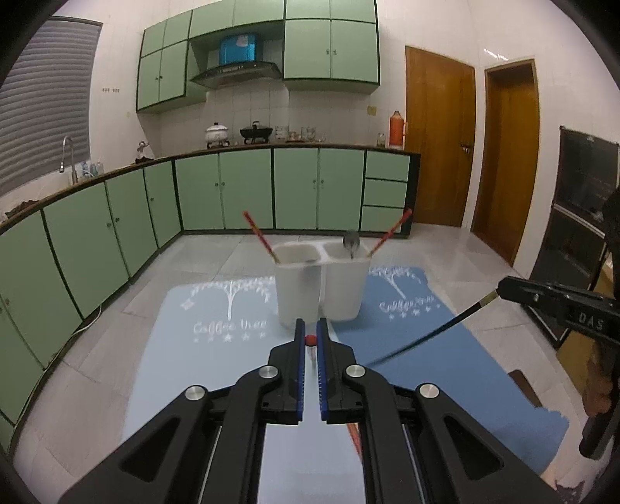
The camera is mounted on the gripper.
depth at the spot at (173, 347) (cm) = 32.9
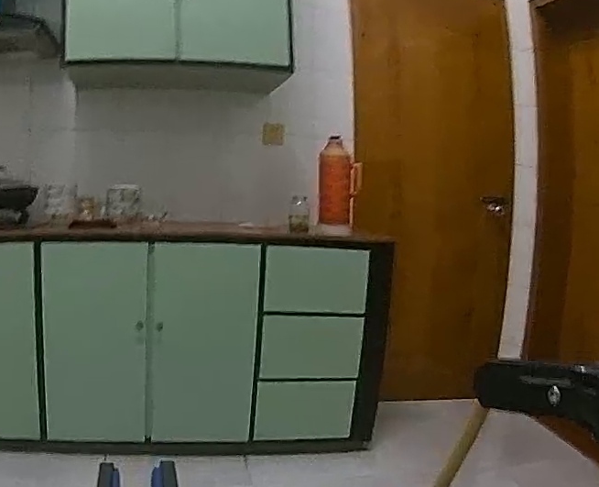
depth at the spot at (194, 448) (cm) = 186.5
